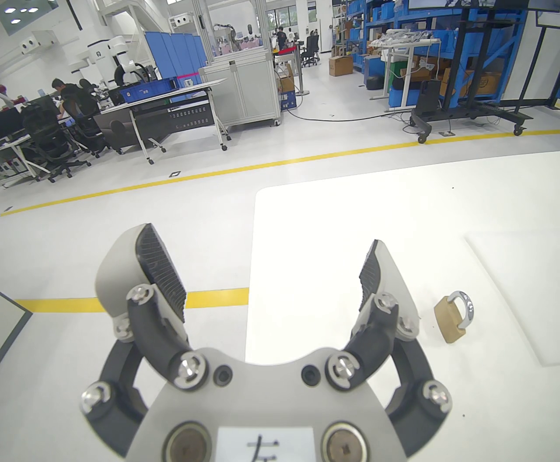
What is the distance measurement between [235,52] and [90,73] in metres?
2.04

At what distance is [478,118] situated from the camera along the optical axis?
6.600 ft

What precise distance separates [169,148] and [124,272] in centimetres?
329.9

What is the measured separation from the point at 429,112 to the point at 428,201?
219.0 cm

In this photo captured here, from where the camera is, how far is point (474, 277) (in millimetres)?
277

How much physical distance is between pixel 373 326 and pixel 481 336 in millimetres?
276

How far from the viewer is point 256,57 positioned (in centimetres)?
235.5

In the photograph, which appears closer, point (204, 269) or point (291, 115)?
point (204, 269)

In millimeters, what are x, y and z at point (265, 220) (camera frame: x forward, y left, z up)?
(426, 14, 22)

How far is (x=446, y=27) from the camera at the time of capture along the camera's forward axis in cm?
208.5

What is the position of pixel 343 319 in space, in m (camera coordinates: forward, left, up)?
(0.273, -0.093, -0.116)

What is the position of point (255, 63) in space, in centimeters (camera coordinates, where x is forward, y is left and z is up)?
(239.7, 20.7, 197.5)

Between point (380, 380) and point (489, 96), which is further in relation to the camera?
point (489, 96)

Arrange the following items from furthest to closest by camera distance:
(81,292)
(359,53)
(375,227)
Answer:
(359,53) > (81,292) > (375,227)

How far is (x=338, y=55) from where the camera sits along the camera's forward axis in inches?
181.43

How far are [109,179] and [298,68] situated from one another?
3.49 metres

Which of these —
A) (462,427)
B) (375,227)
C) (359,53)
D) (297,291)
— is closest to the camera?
(462,427)

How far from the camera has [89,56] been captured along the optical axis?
2.51 m

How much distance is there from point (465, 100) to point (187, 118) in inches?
118.72

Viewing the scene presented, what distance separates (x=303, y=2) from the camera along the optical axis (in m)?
4.72

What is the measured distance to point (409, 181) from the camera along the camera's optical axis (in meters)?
0.44

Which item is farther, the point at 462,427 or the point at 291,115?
the point at 291,115

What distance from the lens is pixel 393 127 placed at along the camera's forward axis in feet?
7.17
